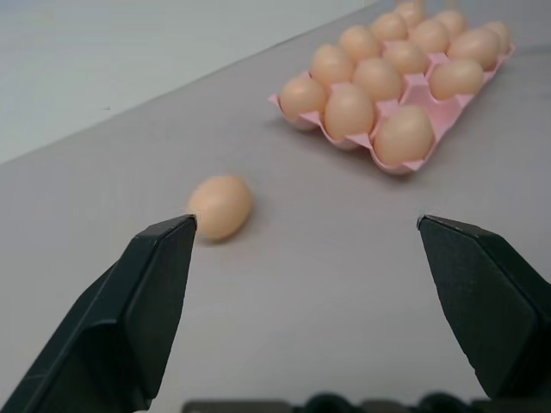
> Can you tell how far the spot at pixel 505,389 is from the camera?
Maybe 2.6 inches.
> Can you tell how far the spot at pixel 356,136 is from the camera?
Maybe 9.9 inches.
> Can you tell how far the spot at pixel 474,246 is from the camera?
Maybe 3.0 inches.
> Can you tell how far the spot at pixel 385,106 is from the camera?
Maybe 10.5 inches.
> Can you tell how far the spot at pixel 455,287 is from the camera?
Maybe 3.3 inches.
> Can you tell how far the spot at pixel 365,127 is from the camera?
Maybe 10.0 inches.
